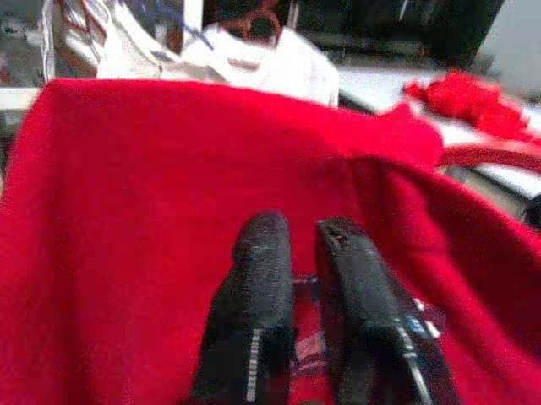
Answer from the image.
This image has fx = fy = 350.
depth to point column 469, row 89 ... 81 cm.
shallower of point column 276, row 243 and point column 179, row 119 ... Point column 276, row 243.
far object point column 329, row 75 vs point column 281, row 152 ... Point column 329, row 75.
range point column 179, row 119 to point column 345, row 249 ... 8 cm.
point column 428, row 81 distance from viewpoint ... 98 cm.
